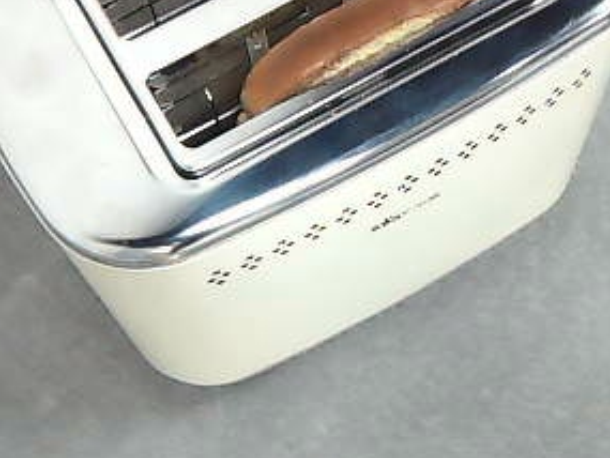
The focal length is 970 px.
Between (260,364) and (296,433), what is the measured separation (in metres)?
0.046

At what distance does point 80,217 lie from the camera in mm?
334

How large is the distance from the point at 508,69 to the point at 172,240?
13.2cm

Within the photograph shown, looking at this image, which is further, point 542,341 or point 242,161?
point 542,341

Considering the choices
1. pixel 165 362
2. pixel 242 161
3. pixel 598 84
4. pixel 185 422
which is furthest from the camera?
pixel 185 422

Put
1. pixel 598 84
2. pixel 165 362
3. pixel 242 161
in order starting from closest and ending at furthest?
pixel 242 161 < pixel 598 84 < pixel 165 362

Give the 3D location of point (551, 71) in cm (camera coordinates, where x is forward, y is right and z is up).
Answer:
(36.2, 8.9, 5.7)

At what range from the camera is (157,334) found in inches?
16.00

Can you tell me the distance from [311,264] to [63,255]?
0.198 metres

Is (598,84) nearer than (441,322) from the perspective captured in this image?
Yes

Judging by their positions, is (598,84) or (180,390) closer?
(598,84)

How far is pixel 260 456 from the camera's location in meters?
0.475

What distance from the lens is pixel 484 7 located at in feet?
1.167

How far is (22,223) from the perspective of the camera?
21.25 inches

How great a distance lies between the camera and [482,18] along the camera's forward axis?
0.354 metres

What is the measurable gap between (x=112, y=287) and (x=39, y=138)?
6.0 centimetres

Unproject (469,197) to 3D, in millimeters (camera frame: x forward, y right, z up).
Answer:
(416, 70, 13)

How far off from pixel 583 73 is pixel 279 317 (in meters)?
0.156

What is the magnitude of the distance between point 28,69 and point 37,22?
0.020 m

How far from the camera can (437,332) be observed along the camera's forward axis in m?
0.496

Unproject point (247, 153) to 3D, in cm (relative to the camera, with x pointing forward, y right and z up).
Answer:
(33.4, -2.0, 2.6)

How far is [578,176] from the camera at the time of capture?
1.732 feet

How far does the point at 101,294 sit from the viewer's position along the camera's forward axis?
38.4cm
